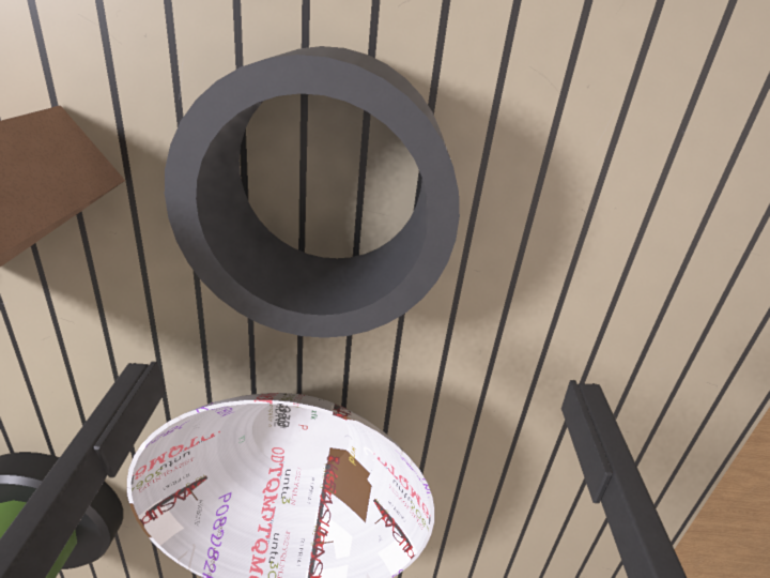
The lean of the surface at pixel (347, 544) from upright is 40°.
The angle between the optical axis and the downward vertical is 30°.
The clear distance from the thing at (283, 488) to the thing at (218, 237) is 30 mm.
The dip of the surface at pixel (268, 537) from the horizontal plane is 49°.
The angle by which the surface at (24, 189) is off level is 90°.
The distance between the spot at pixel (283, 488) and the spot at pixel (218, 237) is 173 mm.
